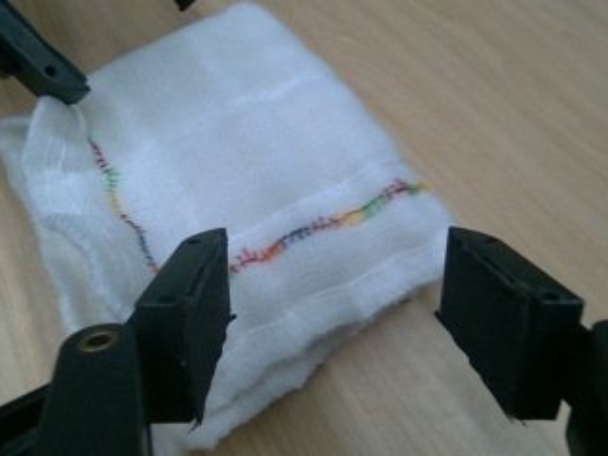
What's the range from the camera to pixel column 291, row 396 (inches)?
5.3
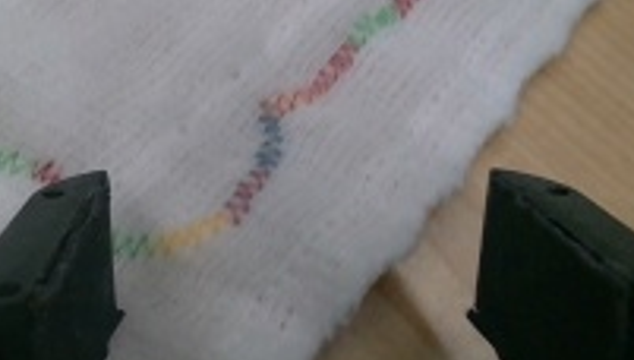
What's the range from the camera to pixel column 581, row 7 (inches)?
6.0
